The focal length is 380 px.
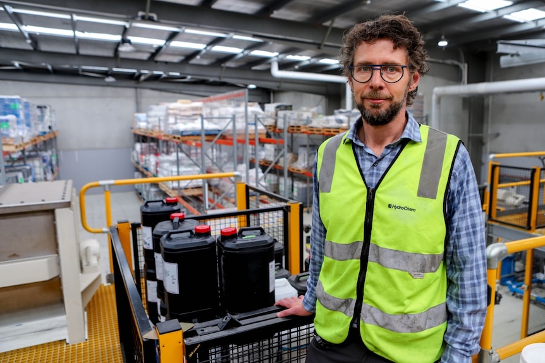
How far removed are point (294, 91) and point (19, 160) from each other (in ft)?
35.3

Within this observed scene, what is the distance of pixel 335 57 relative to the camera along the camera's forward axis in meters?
10.8

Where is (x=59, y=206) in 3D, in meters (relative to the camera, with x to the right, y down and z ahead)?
(-1.39, 0.16, 2.46)

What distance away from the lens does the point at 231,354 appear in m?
1.42

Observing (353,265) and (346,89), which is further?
(346,89)

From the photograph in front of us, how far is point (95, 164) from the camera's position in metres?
15.0

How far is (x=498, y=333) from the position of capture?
15.9 feet

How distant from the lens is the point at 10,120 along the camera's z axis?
5.54 m

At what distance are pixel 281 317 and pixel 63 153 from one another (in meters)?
15.2

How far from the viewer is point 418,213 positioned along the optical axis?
4.03 feet

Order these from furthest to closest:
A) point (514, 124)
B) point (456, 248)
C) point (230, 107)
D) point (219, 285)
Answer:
point (514, 124) → point (230, 107) → point (219, 285) → point (456, 248)

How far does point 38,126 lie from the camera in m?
8.20

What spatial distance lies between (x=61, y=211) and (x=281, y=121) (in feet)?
28.6

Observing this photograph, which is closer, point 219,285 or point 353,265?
point 353,265

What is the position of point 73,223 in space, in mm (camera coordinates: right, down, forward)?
(-1313, 275, 2488)

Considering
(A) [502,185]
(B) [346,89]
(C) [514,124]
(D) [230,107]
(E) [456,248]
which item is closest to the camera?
(E) [456,248]

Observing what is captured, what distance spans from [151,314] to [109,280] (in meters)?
1.09

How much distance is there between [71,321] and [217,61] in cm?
1088

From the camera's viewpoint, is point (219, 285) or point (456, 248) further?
point (219, 285)

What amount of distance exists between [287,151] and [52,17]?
7.41 meters

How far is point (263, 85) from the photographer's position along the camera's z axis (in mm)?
13883

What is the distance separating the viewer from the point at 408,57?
137cm

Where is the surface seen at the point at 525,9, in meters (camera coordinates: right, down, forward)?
(4.58, -3.12, 6.86)
